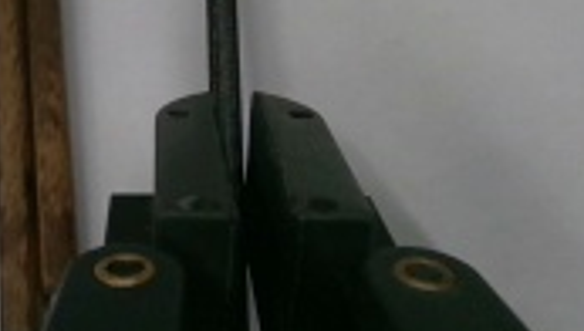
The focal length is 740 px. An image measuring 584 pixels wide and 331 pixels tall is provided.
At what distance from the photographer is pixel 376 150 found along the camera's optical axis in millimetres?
127

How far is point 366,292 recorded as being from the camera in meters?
0.071

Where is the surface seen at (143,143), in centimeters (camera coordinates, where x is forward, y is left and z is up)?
(12.4, 2.6, 0.4)

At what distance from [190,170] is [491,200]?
6.0cm

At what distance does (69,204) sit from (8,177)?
0.011 metres

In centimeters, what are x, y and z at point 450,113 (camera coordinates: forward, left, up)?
(13.0, -2.6, 0.9)

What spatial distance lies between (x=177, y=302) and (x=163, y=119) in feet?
0.117

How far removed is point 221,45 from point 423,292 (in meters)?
0.068

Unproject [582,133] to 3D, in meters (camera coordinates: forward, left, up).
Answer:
(0.130, -0.046, 0.006)

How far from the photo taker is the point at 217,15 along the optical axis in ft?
0.427

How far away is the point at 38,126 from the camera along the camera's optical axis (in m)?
0.118

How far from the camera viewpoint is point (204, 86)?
0.124 meters

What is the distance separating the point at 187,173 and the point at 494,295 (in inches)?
1.31

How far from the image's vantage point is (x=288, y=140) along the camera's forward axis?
89 mm

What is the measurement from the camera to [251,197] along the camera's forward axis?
0.309 feet

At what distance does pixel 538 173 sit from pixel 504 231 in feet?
0.038

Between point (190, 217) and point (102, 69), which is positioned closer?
point (190, 217)

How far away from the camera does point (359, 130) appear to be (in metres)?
0.128

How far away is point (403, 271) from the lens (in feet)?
0.239

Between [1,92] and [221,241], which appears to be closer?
[221,241]
